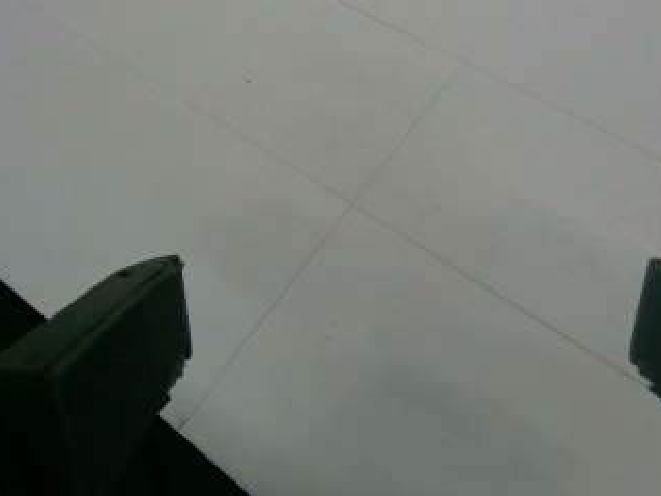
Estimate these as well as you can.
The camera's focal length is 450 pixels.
The offset in depth of the point at (197, 252) relative to the point at (577, 372) is 1.3 inches.
The camera is separated from the point at (284, 227) by 7.6 inches.
From the lens, the point at (380, 274) is about 7.1 inches away.
In camera coordinates, the point at (17, 272) has a depth of 7.8 inches.
